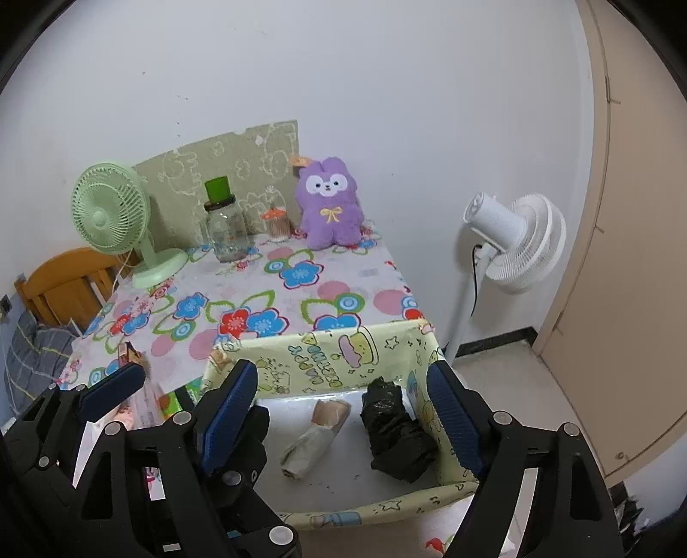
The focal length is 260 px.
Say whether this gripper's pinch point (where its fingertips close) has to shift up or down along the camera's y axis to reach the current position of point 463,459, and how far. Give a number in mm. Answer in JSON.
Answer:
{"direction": "down", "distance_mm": 19}

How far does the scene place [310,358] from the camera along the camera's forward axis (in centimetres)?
23.0

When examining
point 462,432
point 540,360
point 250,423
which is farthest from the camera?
point 540,360

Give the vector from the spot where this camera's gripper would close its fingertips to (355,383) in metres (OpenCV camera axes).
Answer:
(0.013, 0.052, 0.124)

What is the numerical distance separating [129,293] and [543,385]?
1612mm

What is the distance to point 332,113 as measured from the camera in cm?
51.6

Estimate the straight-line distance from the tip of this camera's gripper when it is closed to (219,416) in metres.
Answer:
0.070

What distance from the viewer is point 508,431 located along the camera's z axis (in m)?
0.061

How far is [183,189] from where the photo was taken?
0.566 meters

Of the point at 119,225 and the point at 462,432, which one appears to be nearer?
the point at 462,432

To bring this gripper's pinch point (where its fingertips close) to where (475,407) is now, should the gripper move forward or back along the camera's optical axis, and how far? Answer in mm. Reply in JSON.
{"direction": "back", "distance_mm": 53}

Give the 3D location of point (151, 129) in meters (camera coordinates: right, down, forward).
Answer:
(-0.486, -0.422, 0.444)

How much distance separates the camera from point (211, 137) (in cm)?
50.4

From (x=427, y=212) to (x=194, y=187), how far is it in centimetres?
63.7

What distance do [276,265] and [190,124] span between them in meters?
0.432

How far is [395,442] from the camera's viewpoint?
0.189 meters

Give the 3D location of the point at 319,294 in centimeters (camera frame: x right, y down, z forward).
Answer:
(-3.6, 0.1, 43.0)

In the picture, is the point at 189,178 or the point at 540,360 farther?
the point at 540,360

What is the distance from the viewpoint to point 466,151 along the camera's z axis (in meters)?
0.592

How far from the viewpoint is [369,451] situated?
0.215 m

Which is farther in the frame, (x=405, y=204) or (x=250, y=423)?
(x=405, y=204)

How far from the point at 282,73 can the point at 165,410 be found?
0.677 m

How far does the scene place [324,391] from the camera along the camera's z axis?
0.257 m

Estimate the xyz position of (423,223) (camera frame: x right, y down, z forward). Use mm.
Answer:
(235, -203, 714)

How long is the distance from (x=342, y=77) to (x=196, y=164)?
414 mm

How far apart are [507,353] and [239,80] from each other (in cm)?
151.6

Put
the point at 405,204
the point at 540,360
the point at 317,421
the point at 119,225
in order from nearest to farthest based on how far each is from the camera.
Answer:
the point at 317,421 < the point at 119,225 < the point at 405,204 < the point at 540,360
